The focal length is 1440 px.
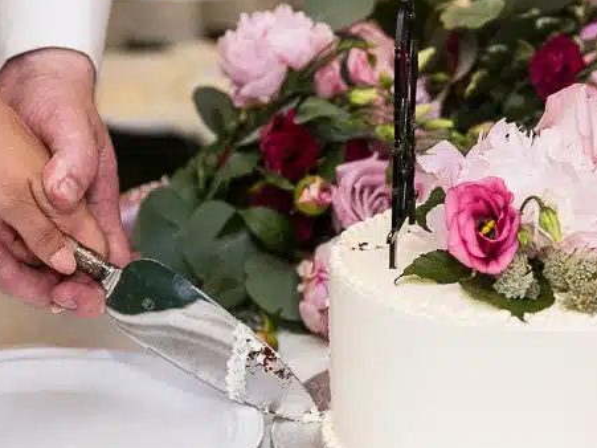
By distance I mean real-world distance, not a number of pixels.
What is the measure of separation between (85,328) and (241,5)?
3145 mm

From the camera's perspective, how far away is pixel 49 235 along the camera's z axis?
4.24 ft

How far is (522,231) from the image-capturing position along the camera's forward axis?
3.30ft

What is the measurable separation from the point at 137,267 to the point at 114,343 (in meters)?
0.19

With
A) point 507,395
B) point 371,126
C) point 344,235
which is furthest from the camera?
point 371,126

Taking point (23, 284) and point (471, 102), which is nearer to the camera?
point (23, 284)

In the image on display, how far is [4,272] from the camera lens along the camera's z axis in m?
1.37

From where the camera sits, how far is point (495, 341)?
38.2 inches

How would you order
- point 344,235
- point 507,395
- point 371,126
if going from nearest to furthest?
point 507,395 < point 344,235 < point 371,126

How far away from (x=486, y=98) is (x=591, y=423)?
68cm

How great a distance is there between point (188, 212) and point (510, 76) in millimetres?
398

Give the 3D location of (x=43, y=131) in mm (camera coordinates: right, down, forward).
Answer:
(-253, -91, 1438)

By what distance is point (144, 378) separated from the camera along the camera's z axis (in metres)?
1.27

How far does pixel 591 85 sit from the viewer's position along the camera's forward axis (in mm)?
1467

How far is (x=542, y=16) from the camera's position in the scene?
1.59m

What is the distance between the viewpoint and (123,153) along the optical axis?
303 centimetres

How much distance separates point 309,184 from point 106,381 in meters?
0.27

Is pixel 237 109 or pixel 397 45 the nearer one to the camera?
pixel 397 45

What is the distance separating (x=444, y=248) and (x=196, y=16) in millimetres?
3624

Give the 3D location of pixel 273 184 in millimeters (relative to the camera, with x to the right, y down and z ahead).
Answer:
(-24, -38, 1412)

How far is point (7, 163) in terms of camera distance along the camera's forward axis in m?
1.28

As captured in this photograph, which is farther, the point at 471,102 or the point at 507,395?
the point at 471,102

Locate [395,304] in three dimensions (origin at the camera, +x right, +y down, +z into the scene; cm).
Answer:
(7, 6, 102)
